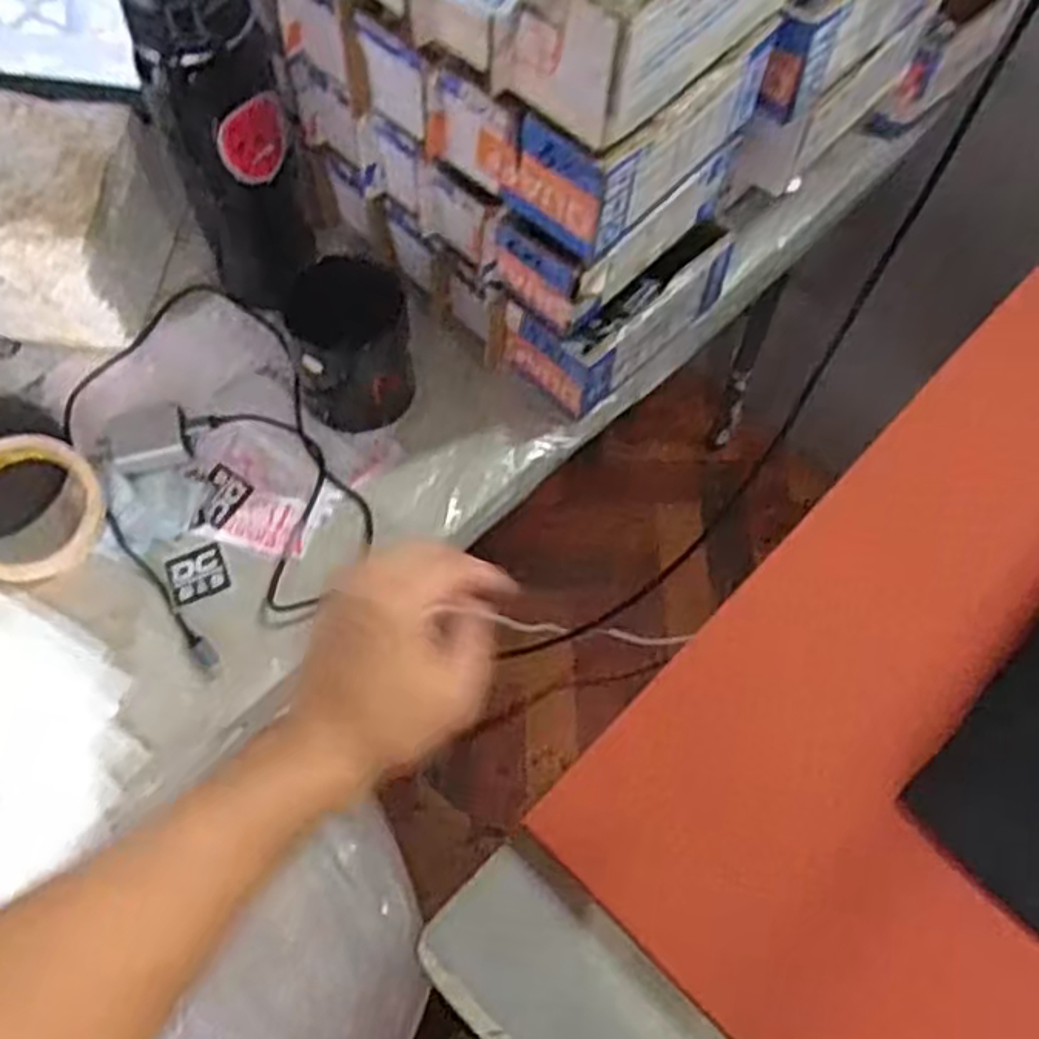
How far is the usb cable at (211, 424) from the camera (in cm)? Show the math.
Endpoints: (147, 322), (305, 619)
True size ~ 23.5 cm
Apparent size = sqrt((305 - 147)**2 + (619 - 322)**2) = 336 px
Focal length ~ 970 px
Distance from the camera = focal length * true size / apparent size = 970 * 23.5 / 336 = 67.8 cm
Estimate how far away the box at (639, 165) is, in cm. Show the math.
Endpoints: (540, 227), (777, 17)
True size ~ 17.7 cm
Apparent size = sqrt((777 - 540)**2 + (227 - 17)**2) = 317 px
Distance from the camera = focal length * true size / apparent size = 970 * 17.7 / 317 = 54.2 cm
